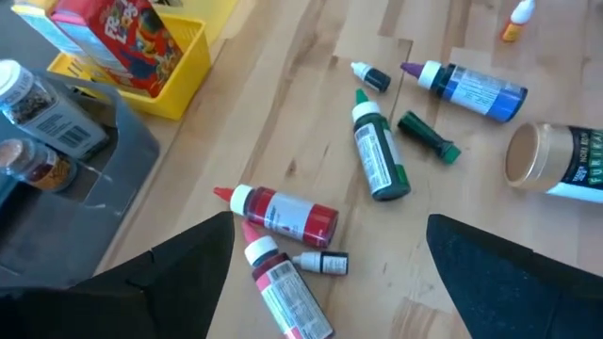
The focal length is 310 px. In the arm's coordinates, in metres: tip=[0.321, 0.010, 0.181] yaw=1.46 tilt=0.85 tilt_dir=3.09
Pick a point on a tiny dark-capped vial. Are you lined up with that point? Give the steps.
Tiny dark-capped vial: at (319, 262)
Spot straight below the gripper: (332, 290)
Error right in the picture ≈ -0.009 m
Error up in the picture ≈ 0.020 m
Picture right, in the arm's axes = (cos(yaw), sin(yaw)) = (cos(1.46), sin(1.46)) = (0.111, 0.994)
Picture up, in the arm's axes = (-sin(yaw), cos(yaw)) = (-0.994, 0.111)
Move = error right * picture right + error up * picture up = -0.009 * (0.111, 0.994) + 0.020 * (-0.994, 0.111) = (-0.021, -0.007) m
New position = tip + move = (0.321, 0.010) + (-0.021, -0.007) = (0.300, 0.003) m
Length of the move = sqrt((-0.021)^2 + (-0.007)^2) = 0.022 m
Lined up (within 0.02 m)? 0.022 >= 0.02, so no
